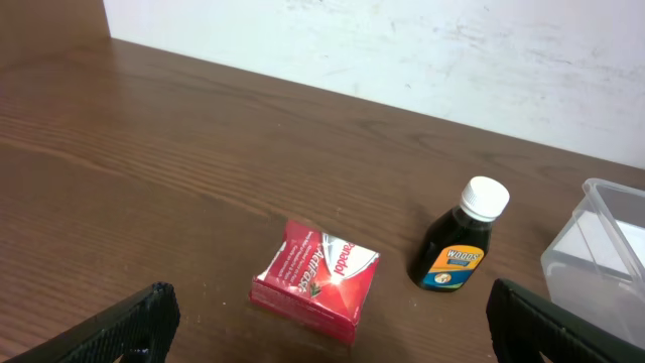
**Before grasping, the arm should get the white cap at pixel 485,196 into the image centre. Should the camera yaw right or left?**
Right.

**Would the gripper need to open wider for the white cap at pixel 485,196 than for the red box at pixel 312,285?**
No.

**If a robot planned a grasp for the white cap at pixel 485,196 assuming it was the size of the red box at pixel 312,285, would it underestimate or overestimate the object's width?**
Overestimate.

